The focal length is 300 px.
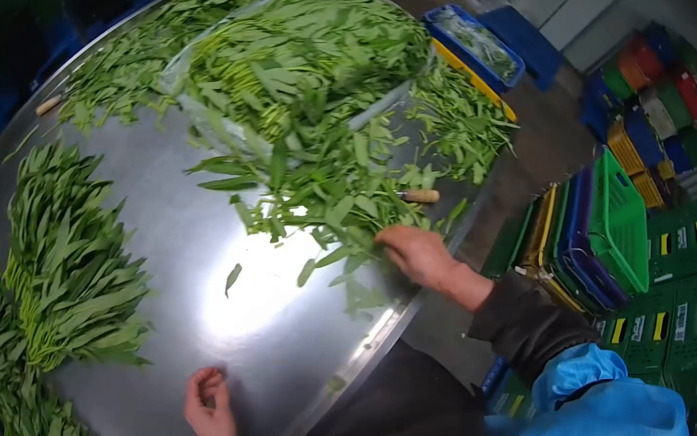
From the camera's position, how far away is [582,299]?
1033 millimetres

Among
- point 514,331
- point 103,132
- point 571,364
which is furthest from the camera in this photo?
point 103,132

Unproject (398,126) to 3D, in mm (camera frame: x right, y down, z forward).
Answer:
(117, -219, 679)

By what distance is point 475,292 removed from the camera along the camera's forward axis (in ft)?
1.312

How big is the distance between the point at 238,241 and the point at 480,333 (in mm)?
417

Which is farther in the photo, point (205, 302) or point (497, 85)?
point (497, 85)

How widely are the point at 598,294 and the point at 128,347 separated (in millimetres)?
1603

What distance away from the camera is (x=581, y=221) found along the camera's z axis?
958 millimetres

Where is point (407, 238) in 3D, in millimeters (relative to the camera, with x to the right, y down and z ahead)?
(90, 32, 449)

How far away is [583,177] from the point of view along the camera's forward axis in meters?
1.163

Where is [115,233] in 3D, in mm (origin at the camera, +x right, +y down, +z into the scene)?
(-445, 34, 438)

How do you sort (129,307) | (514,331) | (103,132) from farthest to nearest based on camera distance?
1. (103,132)
2. (129,307)
3. (514,331)

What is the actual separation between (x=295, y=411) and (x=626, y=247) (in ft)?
5.939

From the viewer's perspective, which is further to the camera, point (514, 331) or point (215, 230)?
point (215, 230)

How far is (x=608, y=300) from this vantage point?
93.3 cm

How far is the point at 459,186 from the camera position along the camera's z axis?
691mm

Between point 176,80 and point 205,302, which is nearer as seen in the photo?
point 205,302

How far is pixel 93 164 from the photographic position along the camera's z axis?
462 mm

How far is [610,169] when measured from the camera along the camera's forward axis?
1146mm

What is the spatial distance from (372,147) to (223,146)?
31.3cm

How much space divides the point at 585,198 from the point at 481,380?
1149 mm

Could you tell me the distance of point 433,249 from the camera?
43.3 cm

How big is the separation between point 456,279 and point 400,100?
50.0cm
